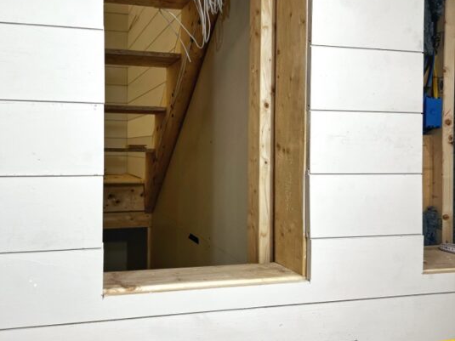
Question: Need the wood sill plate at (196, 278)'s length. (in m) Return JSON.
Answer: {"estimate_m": 0.37}

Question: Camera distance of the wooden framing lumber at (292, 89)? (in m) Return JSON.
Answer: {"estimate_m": 1.45}

